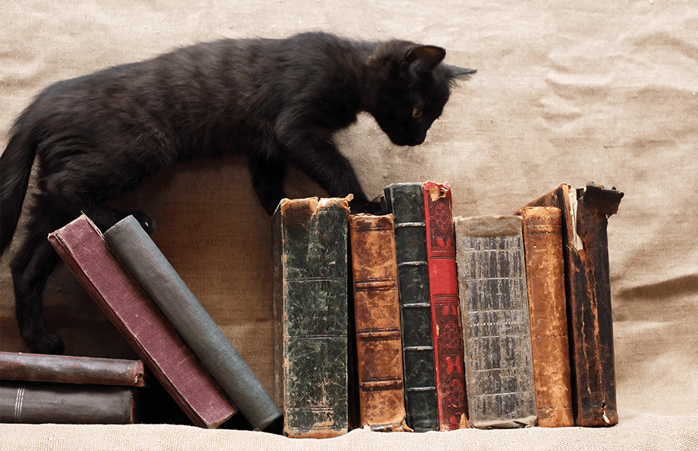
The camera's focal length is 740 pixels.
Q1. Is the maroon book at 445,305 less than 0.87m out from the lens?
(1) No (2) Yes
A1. 2

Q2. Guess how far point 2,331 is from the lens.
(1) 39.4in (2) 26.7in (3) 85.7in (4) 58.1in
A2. 2

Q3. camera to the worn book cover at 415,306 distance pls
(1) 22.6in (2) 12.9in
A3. 1

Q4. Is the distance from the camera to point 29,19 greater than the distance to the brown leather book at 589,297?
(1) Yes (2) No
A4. 1

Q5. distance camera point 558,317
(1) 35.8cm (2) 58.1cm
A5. 2

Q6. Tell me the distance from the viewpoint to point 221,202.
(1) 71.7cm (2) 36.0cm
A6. 1

